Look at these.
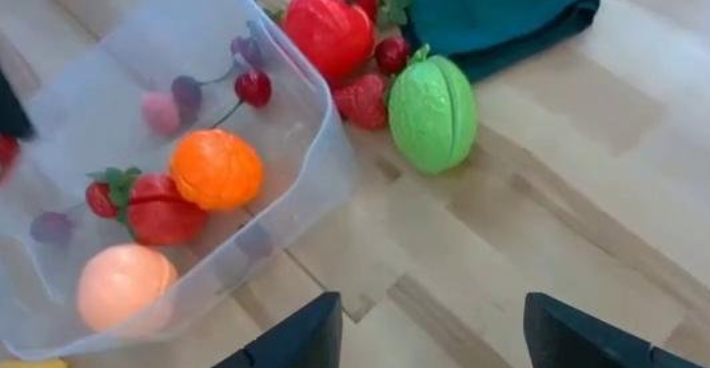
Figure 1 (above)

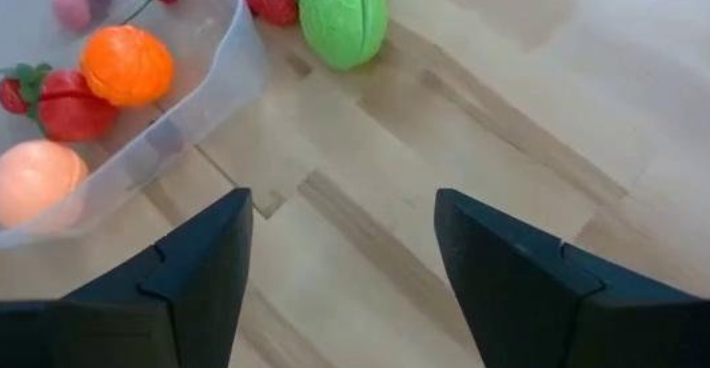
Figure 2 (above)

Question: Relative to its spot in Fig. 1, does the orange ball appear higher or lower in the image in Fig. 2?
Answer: higher

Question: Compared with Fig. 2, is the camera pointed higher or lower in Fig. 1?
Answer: higher

